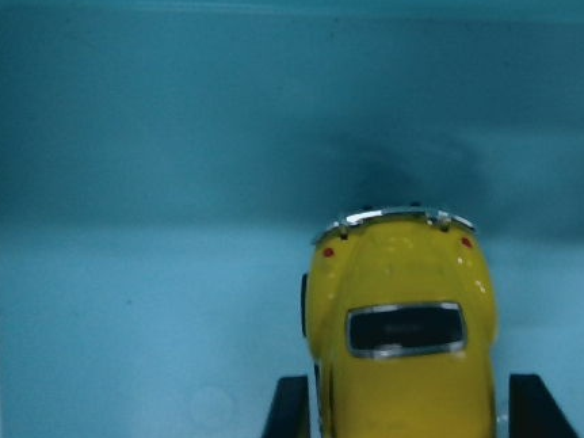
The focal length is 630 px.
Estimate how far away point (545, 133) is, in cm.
17.0
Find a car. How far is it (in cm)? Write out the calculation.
Location: (400, 315)
Edges: (314, 359), (490, 356)
Size in pixels = √((490 - 314)² + (359 - 356)²) = 176 px
Real size ≈ 3.7 cm
Distance = focal length × real size / size in pixels = 630 × 3.7 / 176 = 13.2 cm
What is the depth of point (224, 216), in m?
0.18
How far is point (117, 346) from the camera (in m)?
0.18
